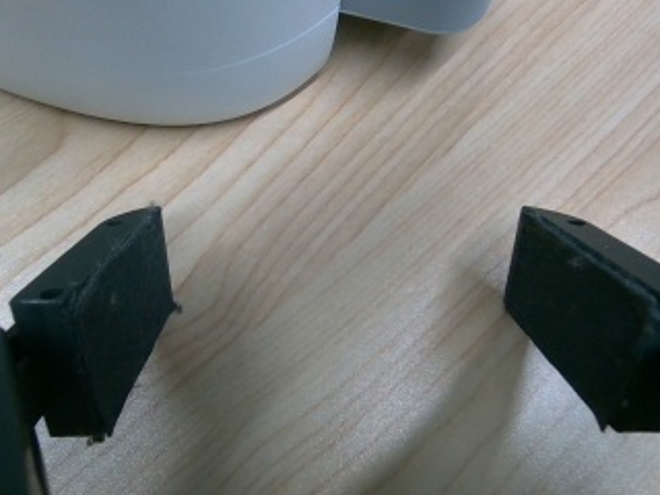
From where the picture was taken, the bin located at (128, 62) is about 10 centimeters away.
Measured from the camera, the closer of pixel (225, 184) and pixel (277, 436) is pixel (277, 436).
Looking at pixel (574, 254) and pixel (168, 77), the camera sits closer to pixel (574, 254).
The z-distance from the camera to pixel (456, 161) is 12 centimeters.
